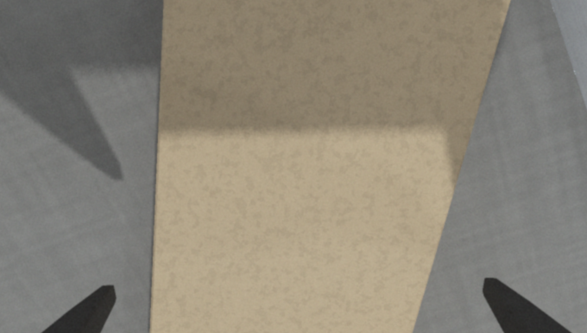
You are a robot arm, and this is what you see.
Input: Guess how far the spot at pixel (148,267) is from the lens. In centimeters, please. Just the number.
Output: 16.4
Input: Which of the spot at pixel (583,297) and the spot at pixel (293,148) is at the greater distance from the camera?
Output: spot at pixel (583,297)
Input: Is the box at (311,146) nearer the camera than the spot at pixel (579,214) is?
Output: Yes
